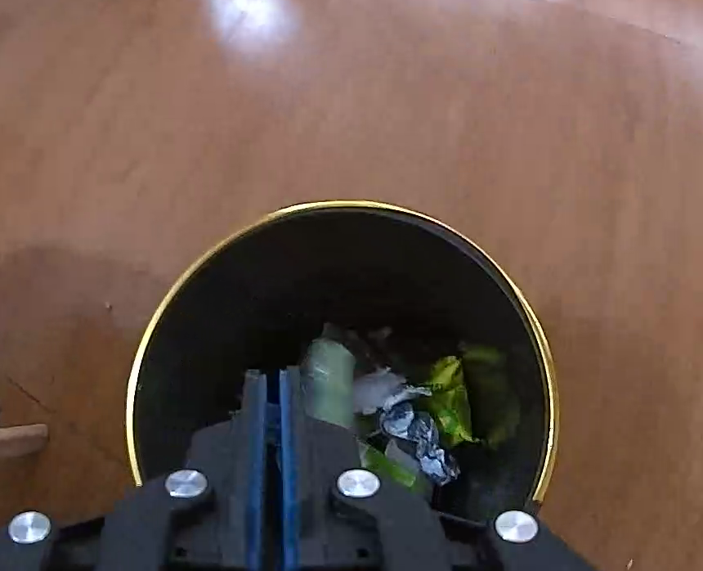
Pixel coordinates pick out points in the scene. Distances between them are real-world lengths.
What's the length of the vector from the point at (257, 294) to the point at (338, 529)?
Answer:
0.303 metres
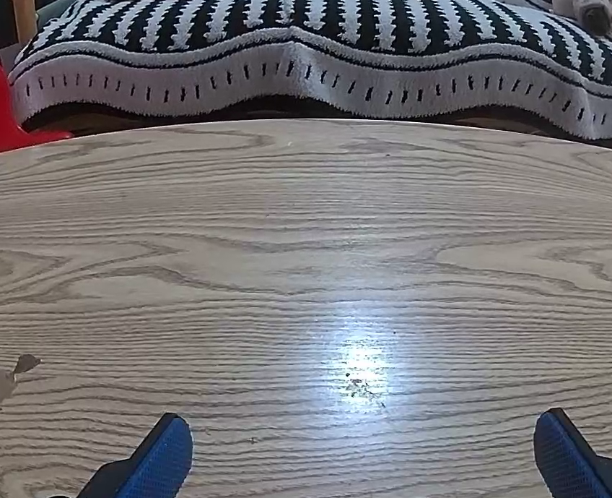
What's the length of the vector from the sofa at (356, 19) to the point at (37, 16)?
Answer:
0.697 metres
